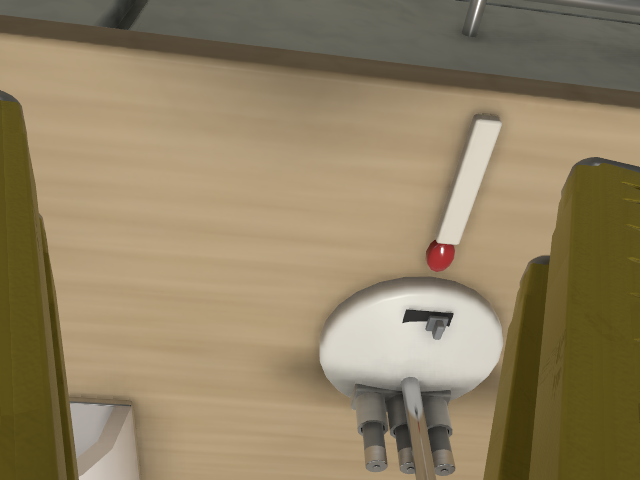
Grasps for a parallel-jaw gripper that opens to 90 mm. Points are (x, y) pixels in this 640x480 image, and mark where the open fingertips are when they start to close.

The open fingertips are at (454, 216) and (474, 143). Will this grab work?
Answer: No

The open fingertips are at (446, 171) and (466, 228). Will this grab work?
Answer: No

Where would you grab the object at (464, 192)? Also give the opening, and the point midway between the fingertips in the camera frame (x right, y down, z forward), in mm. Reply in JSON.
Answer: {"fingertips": [[426, 193], [491, 201]], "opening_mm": 37, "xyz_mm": [78, -24, 329]}

